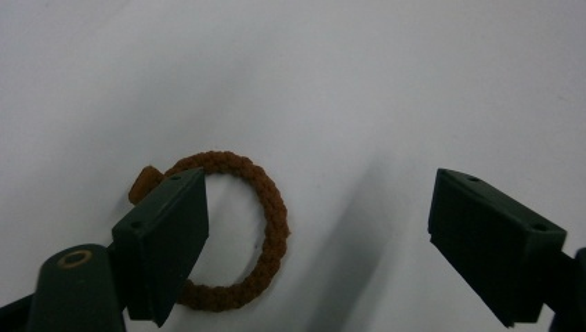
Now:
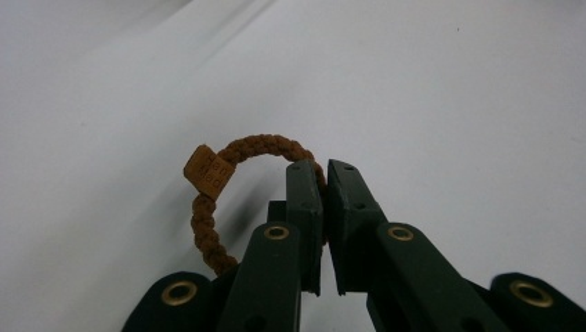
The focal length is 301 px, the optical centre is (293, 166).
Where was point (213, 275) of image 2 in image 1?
hidden
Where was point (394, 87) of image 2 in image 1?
[362, 37]
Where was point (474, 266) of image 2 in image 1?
hidden
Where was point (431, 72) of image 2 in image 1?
[407, 17]
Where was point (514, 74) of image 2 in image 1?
[502, 17]
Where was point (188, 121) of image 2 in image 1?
[102, 88]
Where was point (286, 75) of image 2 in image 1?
[228, 25]
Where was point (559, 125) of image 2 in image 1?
[548, 77]
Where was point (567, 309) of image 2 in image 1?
on the gripper
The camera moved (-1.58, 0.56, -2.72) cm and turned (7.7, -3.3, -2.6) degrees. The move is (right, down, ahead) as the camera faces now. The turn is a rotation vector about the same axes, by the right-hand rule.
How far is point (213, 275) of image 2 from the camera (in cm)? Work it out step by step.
In image 1: hidden, so can't triangulate
Depth by eye ~ 13.1 cm
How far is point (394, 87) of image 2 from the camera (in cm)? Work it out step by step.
In image 1: (362, 37)
Lens distortion: small
With the camera's turn undone = (362, 37) rotated by (-7.7, 3.3, 2.6) degrees = (382, 84)
Parallax in x = 382 - 394 = -12 px
Pixels from centre = 382 - 293 = 89 px
Depth = (focal length * move right - pixels from centre * move ahead) / parallax = (301 * (-1.58) - 89 * (-2.72)) / (-12) = (-475.58 - (-242.08)) / (-12) = -233.5 / (-12) = 19.5 cm
